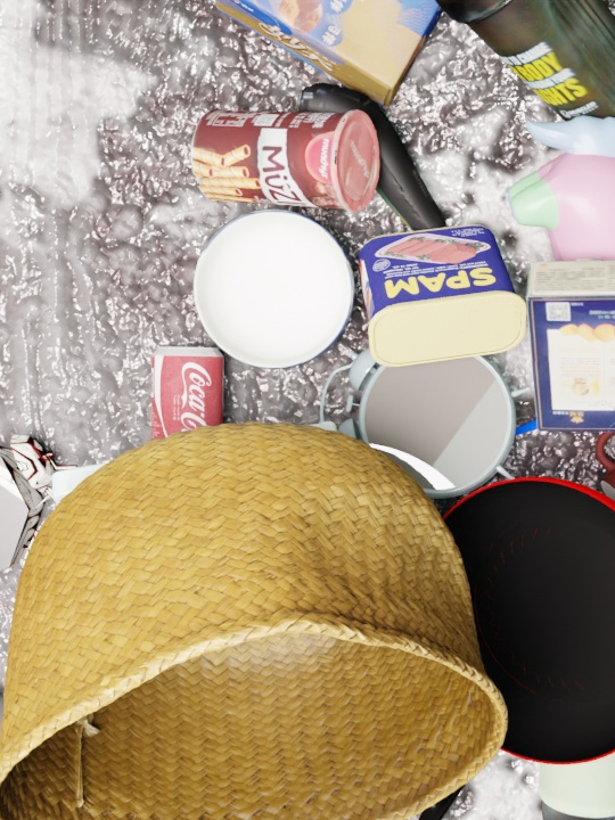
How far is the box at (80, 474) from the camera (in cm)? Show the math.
Endpoints: (49, 495), (333, 422)
True size: about 21.5 cm
Size in pixels = sqrt((333 - 49)^2 + (495 - 422)^2) = 293 px
Focal length: about 1050 px
Depth = focal length * true size / size in pixels = 1050 * 21.5 / 293 = 77.0 cm
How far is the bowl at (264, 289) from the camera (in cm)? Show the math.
Endpoints: (193, 289), (354, 289)
True size: about 12.3 cm
Size in pixels = 354 - 193 = 161 px
Depth = focal length * true size / size in pixels = 1050 * 12.3 / 161 = 80.2 cm
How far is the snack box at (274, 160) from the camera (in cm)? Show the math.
Endpoints: (192, 160), (380, 160)
True size: about 13.8 cm
Size in pixels = 380 - 192 = 188 px
Depth = focal length * true size / size in pixels = 1050 * 13.8 / 188 = 77.1 cm
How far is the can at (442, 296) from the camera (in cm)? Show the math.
Endpoints: (367, 324), (525, 303)
True size: about 12.1 cm
Size in pixels = sqrt((525 - 367)^2 + (324 - 303)^2) = 159 px
Depth = focal length * true size / size in pixels = 1050 * 12.1 / 159 = 79.9 cm
